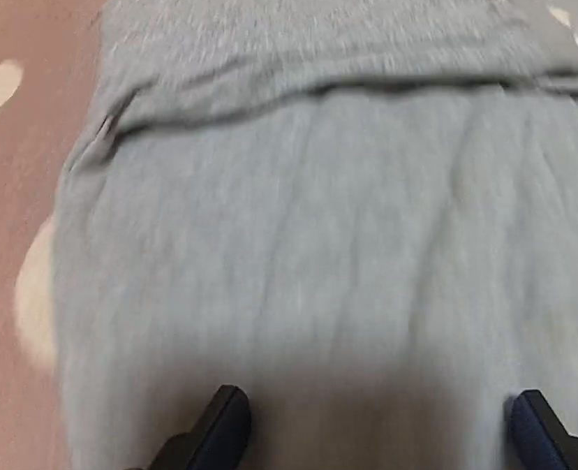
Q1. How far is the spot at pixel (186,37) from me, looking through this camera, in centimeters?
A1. 20.2 cm.

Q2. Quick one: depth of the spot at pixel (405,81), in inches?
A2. 7.2 in.

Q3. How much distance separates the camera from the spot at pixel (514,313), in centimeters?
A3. 11.6 cm.

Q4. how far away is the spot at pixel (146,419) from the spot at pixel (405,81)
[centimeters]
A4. 17.1 cm.

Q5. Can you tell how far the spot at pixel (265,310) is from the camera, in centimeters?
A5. 12.7 cm.

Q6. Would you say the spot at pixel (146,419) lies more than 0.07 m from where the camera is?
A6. Yep.

